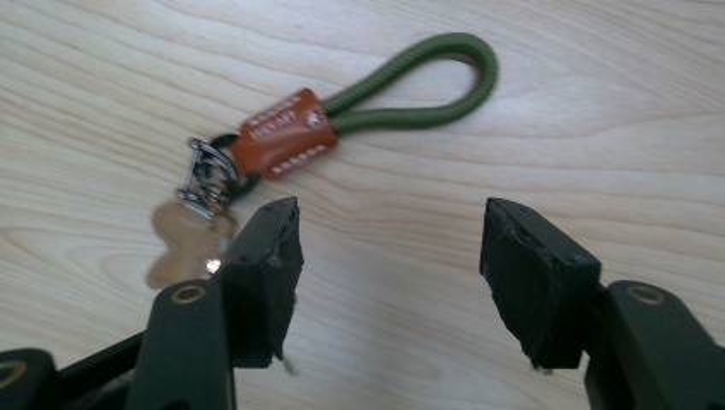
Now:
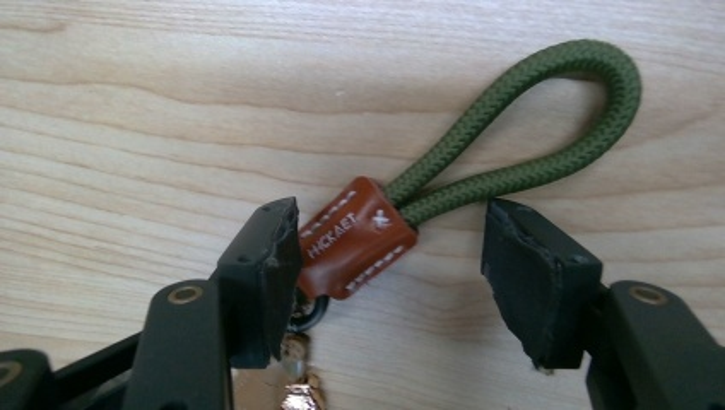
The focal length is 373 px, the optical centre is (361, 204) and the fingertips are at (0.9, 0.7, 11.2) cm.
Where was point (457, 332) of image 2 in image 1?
[357, 232]
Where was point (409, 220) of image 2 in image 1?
[333, 127]
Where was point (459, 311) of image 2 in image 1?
[360, 214]
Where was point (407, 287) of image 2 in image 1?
[323, 188]
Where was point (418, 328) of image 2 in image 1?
[327, 225]
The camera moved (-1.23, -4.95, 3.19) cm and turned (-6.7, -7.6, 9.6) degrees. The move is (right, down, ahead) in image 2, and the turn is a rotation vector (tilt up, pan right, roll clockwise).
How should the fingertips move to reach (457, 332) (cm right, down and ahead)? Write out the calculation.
Same point in image 1: (357, 232)
Lens distortion: small
With the camera's turn undone = (357, 232) rotated by (6.7, 7.6, -9.6) degrees = (408, 185)
Parallax in y = 185 - 332 = -147 px
Pixels from centre = 185 - 204 = -19 px
Depth = (focal length × move down - pixels from centre × move ahead) / parallax = (373 × (-4.95) - (-19) × 3.19) / (-147) = (-1846.35 - (-60.61)) / (-147) = -1785.74 / (-147) = 12.1 cm
Right of the camera = (x - centre x) × depth / focal length = (457 - 361) × 12.1 / 373 = 3.1 cm
Down from the camera = (y - centre y) × depth / focal length = (332 - 204) × 12.1 / 373 = 4.2 cm
Offset = (right, down, depth) - fingertips = (3.1, 4.2, 12.1) - (0.9, 0.7, 11.2) = (2.2, 3.5, 0.9) cm
Between the fingers? no
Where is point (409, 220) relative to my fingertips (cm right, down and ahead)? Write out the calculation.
Same point in image 1: (333, 127)
Lens distortion: small
With the camera's turn undone = (333, 127) rotated by (6.7, 7.6, -9.6) degrees = (366, 82)
Parallax in y = 82 - 220 = -138 px
Pixels from centre = 82 - 204 = -122 px
Depth = (focal length × move down - pixels from centre × move ahead) / parallax = (373 × (-4.95) - (-122) × 3.19) / (-138) = (-1846.35 - (-389.18)) / (-138) = -1457.17 / (-138) = 10.6 cm
Right of the camera = (x - centre x) × depth / focal length = (409 - 361) × 10.6 / 373 = 1.4 cm
Down from the camera = (y - centre y) × depth / focal length = (220 - 204) × 10.6 / 373 = 0.5 cm
Offset = (right, down, depth) - fingertips = (1.4, 0.5, 10.6) - (0.9, 0.7, 11.2) = (0.5, -0.2, -0.6) cm
Between the fingers? yes
